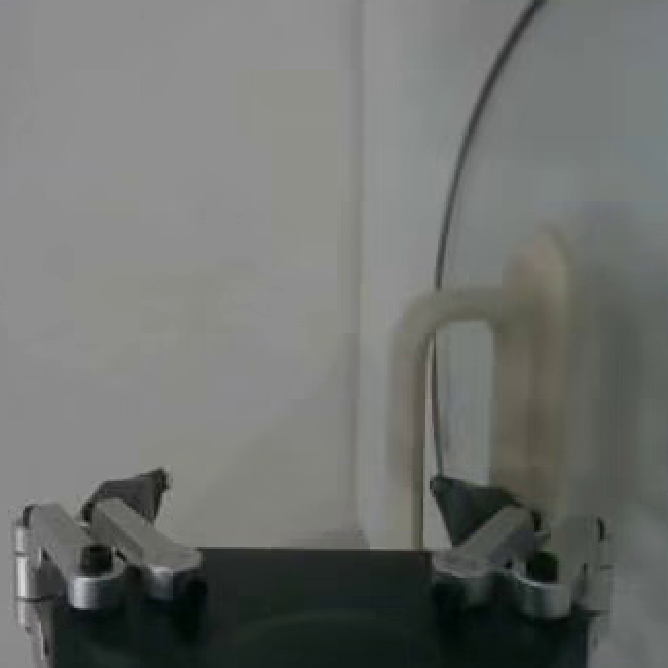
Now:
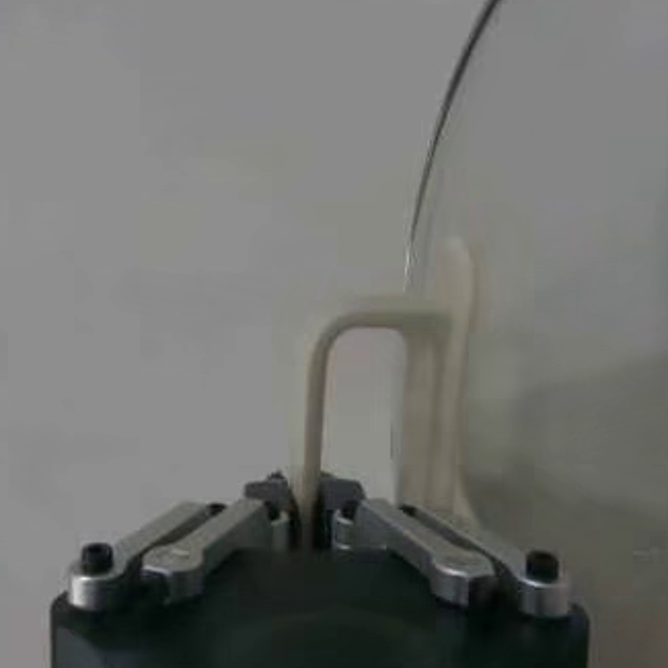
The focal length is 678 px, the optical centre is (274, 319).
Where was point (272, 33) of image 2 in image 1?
out of view
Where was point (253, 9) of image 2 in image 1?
out of view
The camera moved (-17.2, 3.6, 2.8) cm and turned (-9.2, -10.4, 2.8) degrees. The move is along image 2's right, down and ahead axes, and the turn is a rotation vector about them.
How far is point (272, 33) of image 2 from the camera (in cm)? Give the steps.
In image 1: out of view, so can't triangulate
Estimated depth ~ 44.3 cm
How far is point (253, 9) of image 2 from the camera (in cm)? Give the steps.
In image 1: out of view, so can't triangulate
Estimated depth ~ 43.9 cm
